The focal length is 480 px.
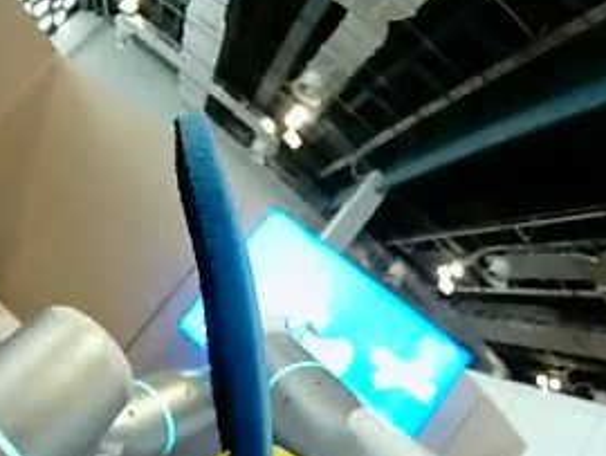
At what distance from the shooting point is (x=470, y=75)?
14.872ft

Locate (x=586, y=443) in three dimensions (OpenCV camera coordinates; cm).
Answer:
(166.7, 118.1, 216.9)

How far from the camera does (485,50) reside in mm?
4162

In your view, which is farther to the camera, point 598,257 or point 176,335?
point 598,257

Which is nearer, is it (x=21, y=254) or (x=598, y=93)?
(x=21, y=254)

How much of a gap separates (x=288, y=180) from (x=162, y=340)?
19.177 ft

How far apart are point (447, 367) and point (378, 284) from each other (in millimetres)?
448

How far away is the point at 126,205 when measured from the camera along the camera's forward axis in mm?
2240

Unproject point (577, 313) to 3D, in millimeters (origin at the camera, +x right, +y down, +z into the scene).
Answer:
(4148, 1179, 6187)

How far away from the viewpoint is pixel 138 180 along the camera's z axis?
228.1cm

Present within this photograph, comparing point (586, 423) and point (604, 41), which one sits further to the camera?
point (604, 41)

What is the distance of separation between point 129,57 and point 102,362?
773.9cm

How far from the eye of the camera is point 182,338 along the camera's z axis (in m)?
2.153

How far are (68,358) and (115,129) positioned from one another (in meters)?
2.280

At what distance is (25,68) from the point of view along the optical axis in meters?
2.211

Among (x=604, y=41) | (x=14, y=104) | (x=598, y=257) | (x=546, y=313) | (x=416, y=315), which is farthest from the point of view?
(x=546, y=313)

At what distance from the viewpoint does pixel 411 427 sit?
5.789ft

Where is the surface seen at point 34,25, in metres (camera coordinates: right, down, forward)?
(-1.434, -1.149, 2.139)

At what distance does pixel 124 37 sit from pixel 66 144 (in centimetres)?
559.5

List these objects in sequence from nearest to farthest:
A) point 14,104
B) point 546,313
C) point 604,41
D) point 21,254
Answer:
point 21,254 → point 14,104 → point 604,41 → point 546,313

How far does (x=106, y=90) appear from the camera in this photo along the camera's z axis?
7.726 feet

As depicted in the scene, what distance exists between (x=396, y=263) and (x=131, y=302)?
609.7 centimetres

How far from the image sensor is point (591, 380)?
20.634 ft
